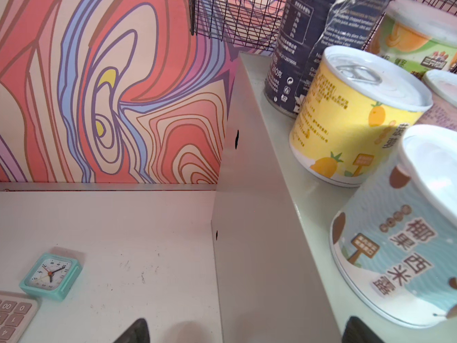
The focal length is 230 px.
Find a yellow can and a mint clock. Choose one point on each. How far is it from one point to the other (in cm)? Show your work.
Yellow can: pixel (365, 100), depth ≈ 13.1 cm
Mint clock: pixel (49, 280), depth ≈ 38.3 cm
Difference in the image plane ≈ 43.5 cm
Depth difference = 38.3 - 13.1 = 25.2 cm
Straight-line distance = √(difference in the image plane² + depth difference²) = √(43.5² + 25.2²) = 50.3 cm
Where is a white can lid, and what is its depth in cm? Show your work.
Position in the image: (372, 76)
Edge pixels: (324, 52), (431, 105)
Size in pixels = √((431 - 324)² + (105 - 52)²) = 119 px
Actual size ≈ 7.4 cm
Depth = focal length × actual size / size in pixels = 230 × 7.4 / 119 = 14.3 cm
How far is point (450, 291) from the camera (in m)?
0.094
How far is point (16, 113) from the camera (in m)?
0.421
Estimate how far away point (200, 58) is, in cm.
42.2
